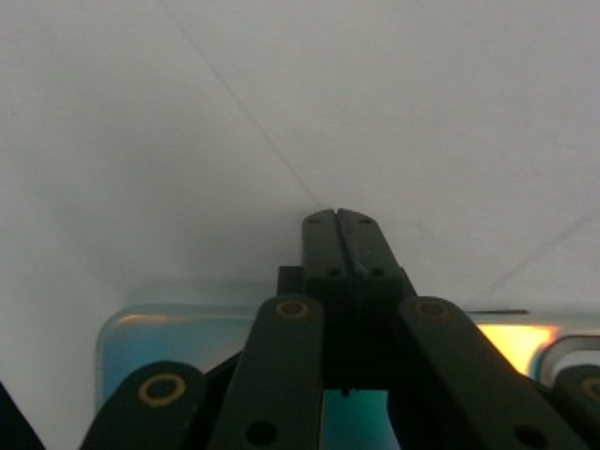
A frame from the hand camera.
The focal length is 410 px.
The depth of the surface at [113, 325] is 11.3 cm.
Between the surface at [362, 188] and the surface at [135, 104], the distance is 7.1 cm.
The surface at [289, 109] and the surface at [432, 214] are 4.9 cm apart.
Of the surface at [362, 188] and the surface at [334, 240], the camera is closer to the surface at [334, 240].
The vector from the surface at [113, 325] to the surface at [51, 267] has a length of 2.9 cm.
